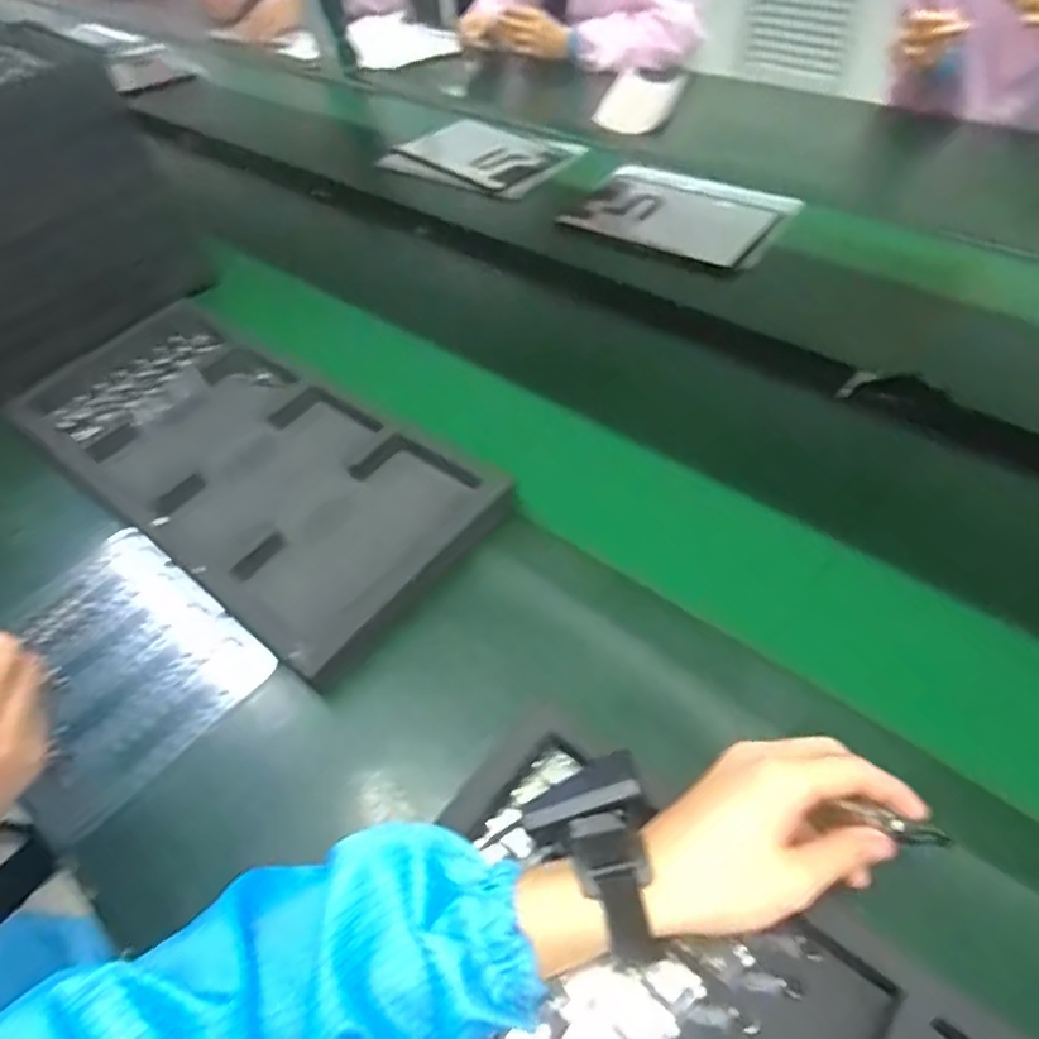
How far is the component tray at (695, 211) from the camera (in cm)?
93.6
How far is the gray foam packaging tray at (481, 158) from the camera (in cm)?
112.3
